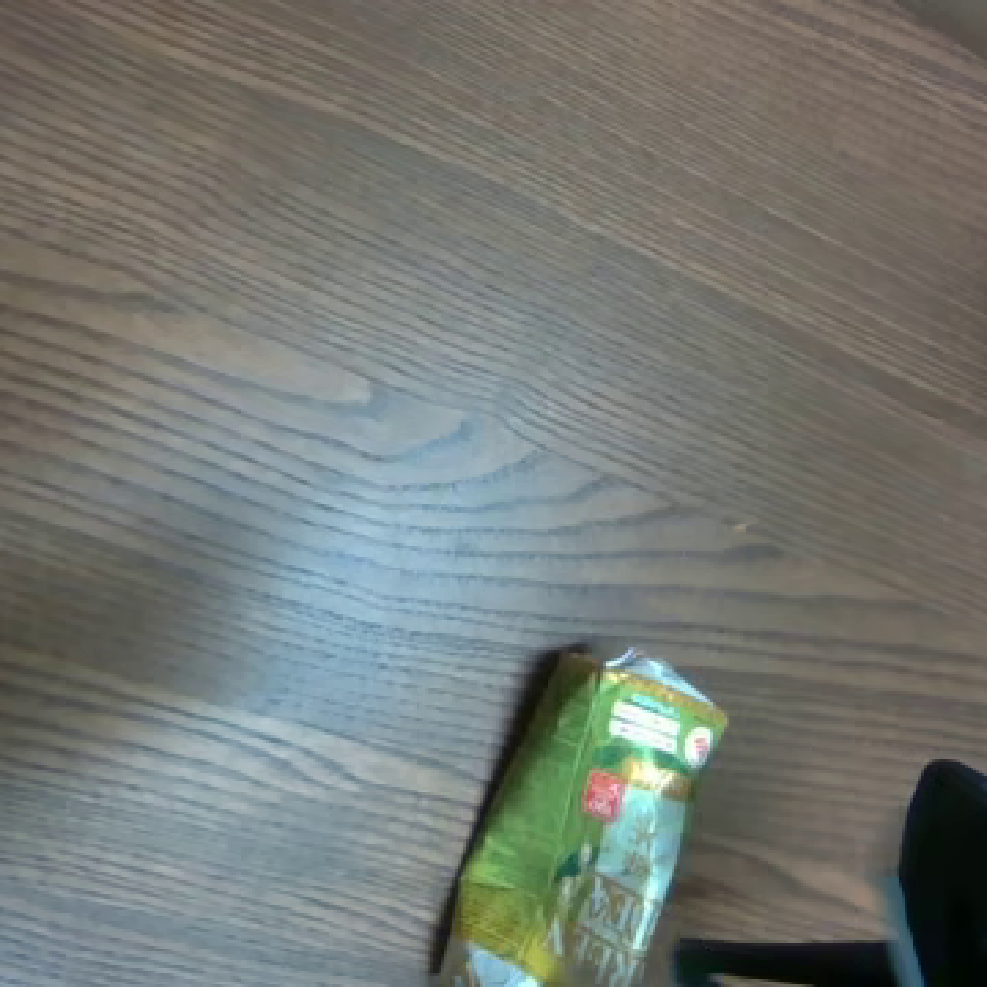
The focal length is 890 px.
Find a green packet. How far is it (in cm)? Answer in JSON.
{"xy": [571, 862], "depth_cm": 30.3}
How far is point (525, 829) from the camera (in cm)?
31.2
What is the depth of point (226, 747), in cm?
30.0
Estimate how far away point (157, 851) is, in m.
0.292
